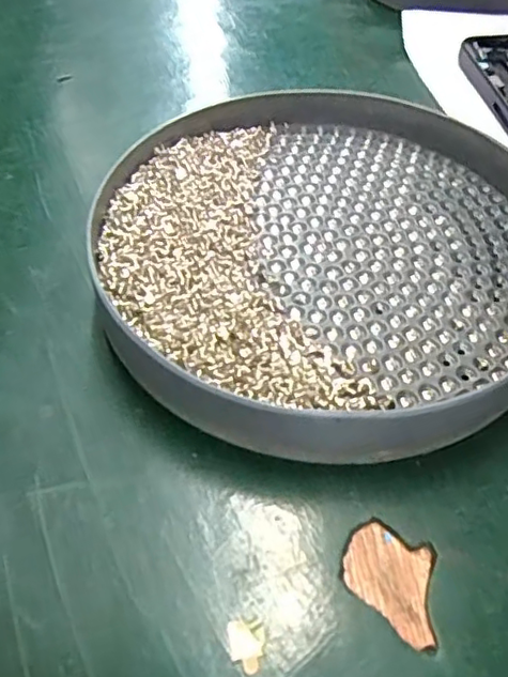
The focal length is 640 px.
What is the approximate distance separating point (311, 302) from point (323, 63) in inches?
5.23

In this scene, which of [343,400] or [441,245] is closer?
[343,400]

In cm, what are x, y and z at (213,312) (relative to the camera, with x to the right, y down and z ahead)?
(-0.9, -0.6, 14.3)

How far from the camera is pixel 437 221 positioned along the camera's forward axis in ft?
0.557

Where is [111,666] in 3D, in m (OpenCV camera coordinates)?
(-0.024, 0.055, 0.109)

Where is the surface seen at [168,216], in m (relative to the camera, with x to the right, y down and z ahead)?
(-0.022, -0.031, 0.162)

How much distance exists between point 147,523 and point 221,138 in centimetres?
11.4

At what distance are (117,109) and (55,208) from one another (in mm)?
56

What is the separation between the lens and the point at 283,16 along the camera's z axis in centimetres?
26.5

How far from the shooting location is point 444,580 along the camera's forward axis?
119 millimetres

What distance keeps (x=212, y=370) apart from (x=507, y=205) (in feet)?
0.320

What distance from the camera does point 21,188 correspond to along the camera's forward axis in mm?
190

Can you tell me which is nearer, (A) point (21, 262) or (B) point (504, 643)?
(B) point (504, 643)

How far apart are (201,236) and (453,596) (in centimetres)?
9.6

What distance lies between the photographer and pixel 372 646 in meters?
0.112

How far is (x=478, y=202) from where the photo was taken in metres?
0.175

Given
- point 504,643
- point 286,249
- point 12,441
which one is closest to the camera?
point 504,643

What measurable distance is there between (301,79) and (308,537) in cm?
17.3

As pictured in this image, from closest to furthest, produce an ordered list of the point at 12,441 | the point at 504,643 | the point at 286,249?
the point at 504,643, the point at 12,441, the point at 286,249

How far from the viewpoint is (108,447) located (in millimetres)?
135

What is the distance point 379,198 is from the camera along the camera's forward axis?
0.175m

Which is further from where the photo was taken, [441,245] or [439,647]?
[441,245]

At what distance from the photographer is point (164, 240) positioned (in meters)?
0.156
